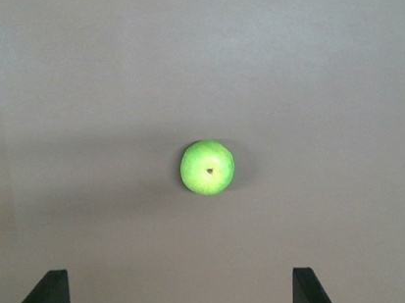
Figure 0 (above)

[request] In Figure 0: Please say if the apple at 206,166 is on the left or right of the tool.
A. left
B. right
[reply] B.
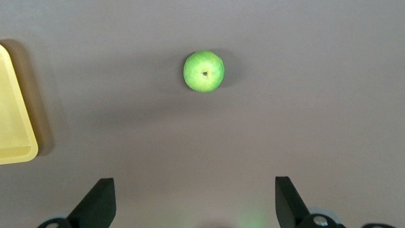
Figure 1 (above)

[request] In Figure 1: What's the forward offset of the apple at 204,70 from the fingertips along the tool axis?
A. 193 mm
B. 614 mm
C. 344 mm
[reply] C.
